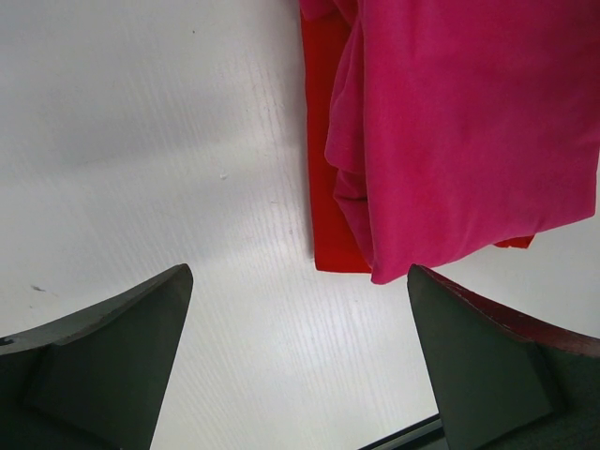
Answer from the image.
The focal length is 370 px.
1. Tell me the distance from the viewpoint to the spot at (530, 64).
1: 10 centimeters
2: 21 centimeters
2
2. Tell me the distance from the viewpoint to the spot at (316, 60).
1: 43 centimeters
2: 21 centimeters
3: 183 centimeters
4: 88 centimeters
2
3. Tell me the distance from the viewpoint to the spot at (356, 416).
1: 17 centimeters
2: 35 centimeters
2
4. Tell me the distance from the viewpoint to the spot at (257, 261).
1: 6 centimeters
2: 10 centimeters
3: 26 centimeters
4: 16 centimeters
3
